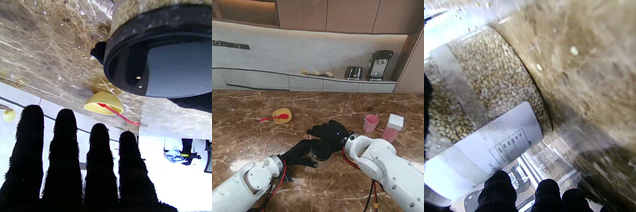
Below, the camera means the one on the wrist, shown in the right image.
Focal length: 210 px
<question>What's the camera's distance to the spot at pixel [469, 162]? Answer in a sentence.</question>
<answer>The camera is 99 millimeters from the spot at pixel [469, 162].</answer>
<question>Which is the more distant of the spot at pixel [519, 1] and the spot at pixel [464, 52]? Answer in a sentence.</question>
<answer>The spot at pixel [464, 52], it's more distant.</answer>
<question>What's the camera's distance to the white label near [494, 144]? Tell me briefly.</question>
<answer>Around 101 millimeters.</answer>
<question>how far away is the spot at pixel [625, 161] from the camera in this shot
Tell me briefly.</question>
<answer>Close to 71 millimeters.</answer>
